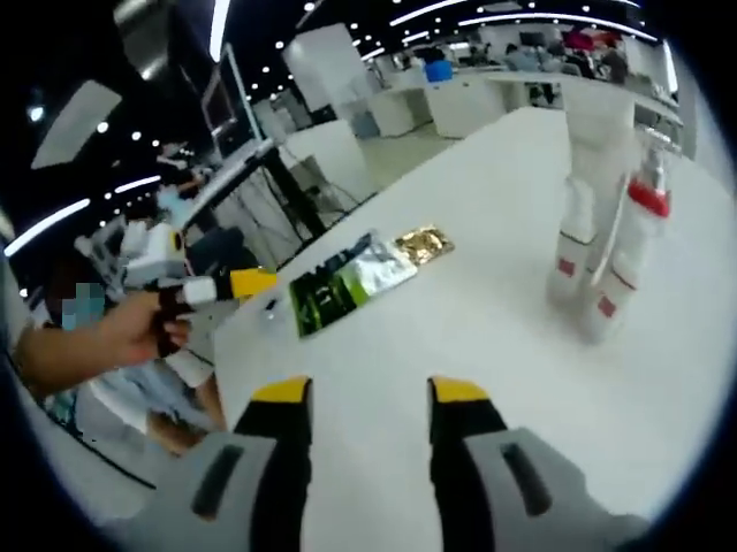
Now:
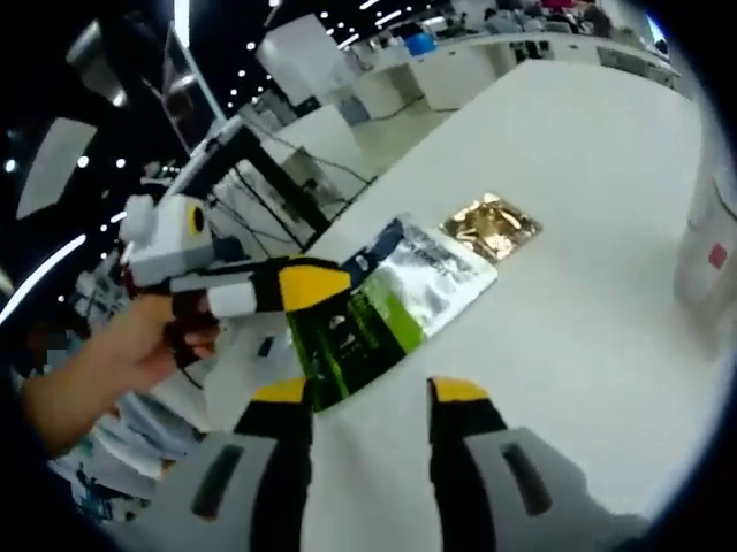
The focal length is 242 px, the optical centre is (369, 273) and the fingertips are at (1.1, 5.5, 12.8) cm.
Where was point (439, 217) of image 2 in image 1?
[394, 236]
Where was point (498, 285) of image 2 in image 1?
[416, 278]
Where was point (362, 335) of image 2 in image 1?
[334, 297]
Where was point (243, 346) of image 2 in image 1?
[250, 306]
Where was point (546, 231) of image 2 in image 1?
[456, 250]
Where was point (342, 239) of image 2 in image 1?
[329, 244]
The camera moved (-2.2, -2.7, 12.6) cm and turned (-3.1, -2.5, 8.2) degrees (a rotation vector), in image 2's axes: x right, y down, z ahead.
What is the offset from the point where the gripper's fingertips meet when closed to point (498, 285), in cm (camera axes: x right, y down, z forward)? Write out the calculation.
Same point in image 1: (416, 278)
Lens distortion: too large to triangulate
Depth ≈ 14.3 cm
Right of the camera ≈ 8.4 cm
Down from the camera ≈ 0.8 cm
Offset = (right, down, depth) - fingertips = (8.4, 0.8, 14.3) - (1.1, 5.5, 12.8) = (7.3, -4.7, 1.5) cm
Between the fingers? no
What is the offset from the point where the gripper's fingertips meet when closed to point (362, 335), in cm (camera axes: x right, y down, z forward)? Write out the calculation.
Same point in image 1: (334, 297)
Lens distortion: small
Corrected for the turn = (334, 297) rotated by (3.1, 2.5, -8.2) degrees = (348, 288)
Parallax in y = 288 - 335 = -47 px
Pixels from centre = 288 - 273 = 15 px
Depth = (focal length × move down - pixels from centre × move ahead) / parallax = (242 × (-2.7) - 15 × 12.6) / (-47) = (-653.4 - 189) / (-47) = -842.4 / (-47) = 17.9 cm
Right of the camera = (x - centre x) × depth / focal length = (362 - 369) × 17.9 / 242 = -0.5 cm
Down from the camera = (y - centre y) × depth / focal length = (335 - 273) × 17.9 / 242 = 4.6 cm
Offset = (right, down, depth) - fingertips = (-0.5, 4.6, 17.9) - (1.1, 5.5, 12.8) = (-1.6, -0.9, 5.1) cm
Between the fingers? no
